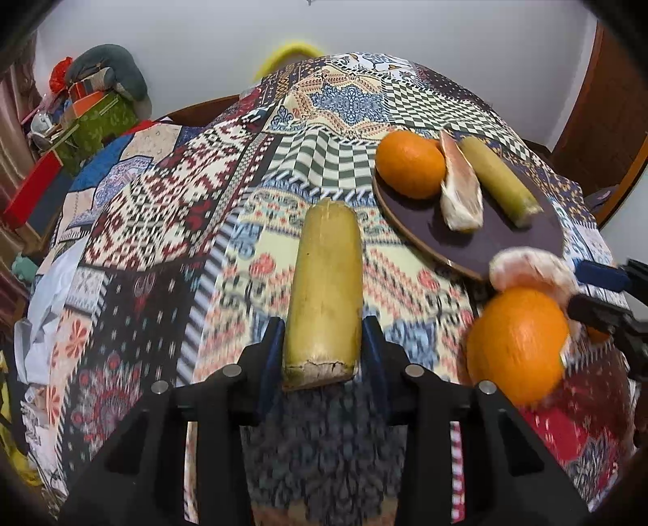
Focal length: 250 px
Distance of the point at (198, 165) from the lens? Answer in meters. Roughly is fine.

Approximately 0.20m

Estimate depth: the point at (260, 75). Answer in meters. Roughly is fine.

Approximately 1.02m

Give the depth of the point at (128, 148) relative to the camera. Answer in meters. Roughly is fine.

Approximately 0.56m

Quick check: how far is the point at (198, 165) from the point at (260, 75)? Answer in meters. Roughly is fine.

Approximately 1.23m

Can you tell if the point at (536, 232) is closer to the camera than the point at (206, 310)? Return a boolean.

False

